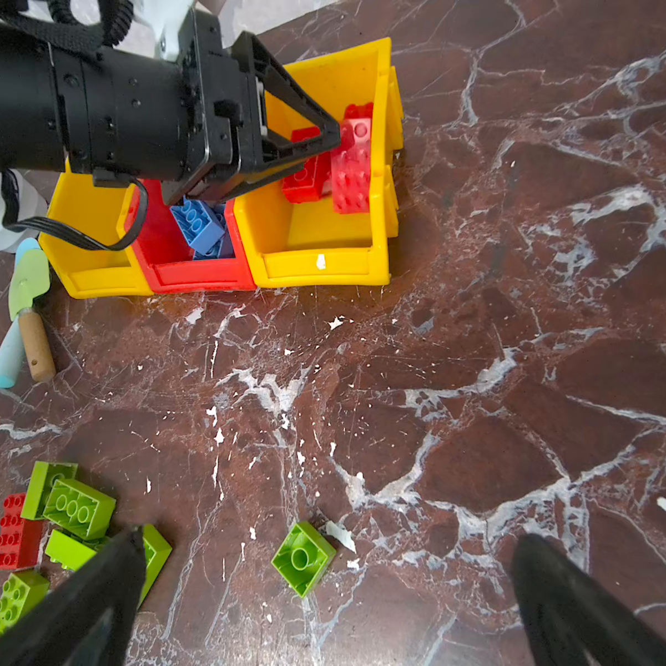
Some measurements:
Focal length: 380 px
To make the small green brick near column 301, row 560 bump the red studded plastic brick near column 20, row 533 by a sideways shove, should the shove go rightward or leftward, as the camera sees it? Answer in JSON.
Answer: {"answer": "leftward"}
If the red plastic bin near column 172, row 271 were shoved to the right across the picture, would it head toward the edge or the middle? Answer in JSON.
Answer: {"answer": "the middle"}
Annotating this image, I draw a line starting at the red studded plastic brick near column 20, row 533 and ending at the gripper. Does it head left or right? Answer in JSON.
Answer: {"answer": "right"}
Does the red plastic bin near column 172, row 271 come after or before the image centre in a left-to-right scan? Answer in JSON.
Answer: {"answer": "before"}
